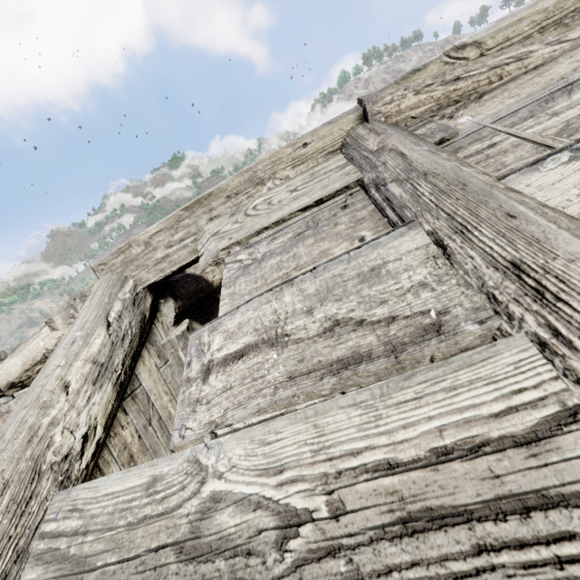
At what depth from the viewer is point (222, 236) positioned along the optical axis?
2.03m

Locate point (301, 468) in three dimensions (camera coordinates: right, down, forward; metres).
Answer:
(0.03, 0.48, 0.77)

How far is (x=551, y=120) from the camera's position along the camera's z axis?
128 cm

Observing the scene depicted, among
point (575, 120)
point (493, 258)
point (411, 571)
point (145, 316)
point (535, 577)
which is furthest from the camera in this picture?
point (145, 316)

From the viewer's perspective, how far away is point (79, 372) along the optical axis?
1853mm

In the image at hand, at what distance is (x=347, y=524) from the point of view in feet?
2.13

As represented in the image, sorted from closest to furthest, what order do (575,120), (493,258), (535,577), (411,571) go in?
(535,577) → (411,571) → (493,258) → (575,120)

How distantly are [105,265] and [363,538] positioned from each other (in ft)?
9.16

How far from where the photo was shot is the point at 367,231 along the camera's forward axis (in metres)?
1.36

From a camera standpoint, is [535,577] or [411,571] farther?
[411,571]

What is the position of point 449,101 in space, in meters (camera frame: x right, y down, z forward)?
(0.98, -1.17, 1.79)

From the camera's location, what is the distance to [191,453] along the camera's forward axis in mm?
987

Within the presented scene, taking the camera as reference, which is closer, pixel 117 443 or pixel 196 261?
pixel 117 443

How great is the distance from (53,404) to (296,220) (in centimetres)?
176

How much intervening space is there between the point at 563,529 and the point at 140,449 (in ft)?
7.51

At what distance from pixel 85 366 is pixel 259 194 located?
169cm

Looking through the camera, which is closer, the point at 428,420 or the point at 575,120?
the point at 428,420

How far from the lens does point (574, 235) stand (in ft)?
2.47

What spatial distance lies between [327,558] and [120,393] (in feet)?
6.24

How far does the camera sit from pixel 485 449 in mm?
611

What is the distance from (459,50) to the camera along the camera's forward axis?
5.96ft

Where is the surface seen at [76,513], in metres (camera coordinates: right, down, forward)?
(-0.79, 0.83, 1.07)

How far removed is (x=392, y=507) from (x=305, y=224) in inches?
53.3
